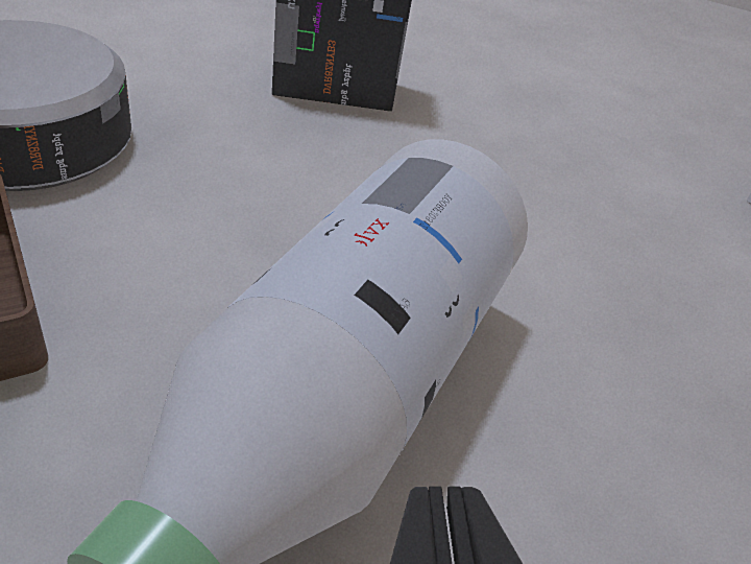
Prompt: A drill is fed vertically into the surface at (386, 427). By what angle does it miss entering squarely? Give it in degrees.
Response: 63 degrees

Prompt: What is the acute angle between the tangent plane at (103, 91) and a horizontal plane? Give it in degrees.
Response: 45 degrees

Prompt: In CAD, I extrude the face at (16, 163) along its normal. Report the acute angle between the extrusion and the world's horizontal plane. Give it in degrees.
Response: 0 degrees

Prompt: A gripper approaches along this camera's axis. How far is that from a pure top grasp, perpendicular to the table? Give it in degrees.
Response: 48 degrees

